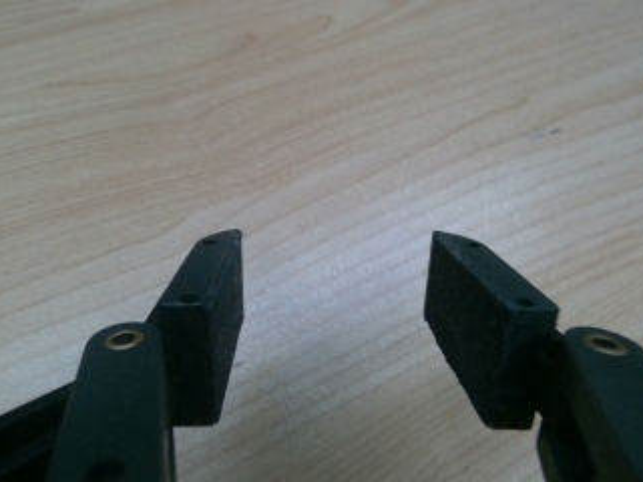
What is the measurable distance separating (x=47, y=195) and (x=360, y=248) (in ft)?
0.38

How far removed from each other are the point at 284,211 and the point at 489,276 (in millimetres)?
89

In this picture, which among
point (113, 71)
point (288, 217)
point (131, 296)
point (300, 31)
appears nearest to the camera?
point (131, 296)

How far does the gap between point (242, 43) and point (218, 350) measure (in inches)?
7.03

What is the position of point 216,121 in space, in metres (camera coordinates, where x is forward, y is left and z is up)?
(0.180, 0.044, 0.050)

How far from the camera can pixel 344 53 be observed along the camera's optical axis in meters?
0.21

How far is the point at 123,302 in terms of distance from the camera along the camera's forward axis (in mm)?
133

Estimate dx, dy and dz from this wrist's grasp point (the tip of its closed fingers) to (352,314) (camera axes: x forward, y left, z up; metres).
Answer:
(0.024, -0.007, -0.015)

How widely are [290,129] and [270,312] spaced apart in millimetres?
82

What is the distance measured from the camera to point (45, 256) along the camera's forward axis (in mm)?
140

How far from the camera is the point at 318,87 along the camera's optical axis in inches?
7.71

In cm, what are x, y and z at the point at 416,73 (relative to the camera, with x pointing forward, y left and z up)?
(20.6, -4.4, 7.8)

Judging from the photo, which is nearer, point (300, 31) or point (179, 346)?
point (179, 346)

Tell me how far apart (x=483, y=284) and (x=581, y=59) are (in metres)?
0.20

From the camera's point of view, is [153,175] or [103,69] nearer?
[153,175]

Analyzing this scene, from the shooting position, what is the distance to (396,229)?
156 millimetres

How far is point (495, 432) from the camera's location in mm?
122

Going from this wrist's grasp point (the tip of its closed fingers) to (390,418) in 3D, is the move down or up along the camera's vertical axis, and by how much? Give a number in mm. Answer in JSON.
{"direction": "down", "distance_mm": 42}

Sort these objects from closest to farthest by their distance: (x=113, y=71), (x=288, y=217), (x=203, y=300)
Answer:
(x=203, y=300), (x=288, y=217), (x=113, y=71)

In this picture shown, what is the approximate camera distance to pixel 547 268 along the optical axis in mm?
153

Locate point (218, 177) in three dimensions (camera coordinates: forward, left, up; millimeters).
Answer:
(163, 39, 24)

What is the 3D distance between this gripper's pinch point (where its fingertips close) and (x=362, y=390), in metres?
0.04

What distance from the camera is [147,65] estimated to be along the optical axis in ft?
0.65

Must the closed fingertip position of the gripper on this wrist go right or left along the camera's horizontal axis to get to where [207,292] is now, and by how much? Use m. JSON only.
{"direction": "left", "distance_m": 0.022}

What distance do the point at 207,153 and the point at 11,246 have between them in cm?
7.6

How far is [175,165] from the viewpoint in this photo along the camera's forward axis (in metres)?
0.17
